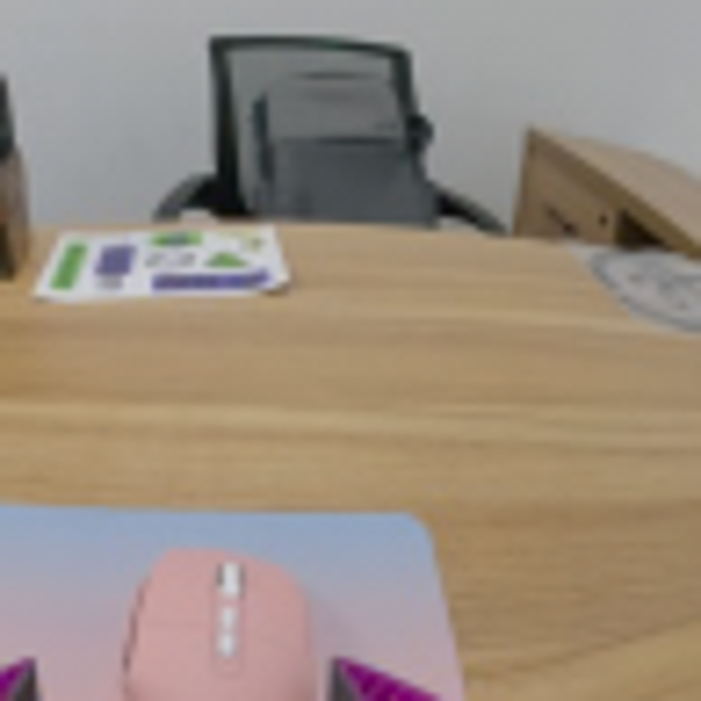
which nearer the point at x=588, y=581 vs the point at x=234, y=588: point at x=234, y=588
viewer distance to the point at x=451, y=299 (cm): 51.9
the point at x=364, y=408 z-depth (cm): 37.6
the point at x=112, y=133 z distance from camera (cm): 156.7
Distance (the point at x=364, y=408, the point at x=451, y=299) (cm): 17.9
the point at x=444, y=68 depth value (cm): 166.6
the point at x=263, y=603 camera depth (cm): 20.8
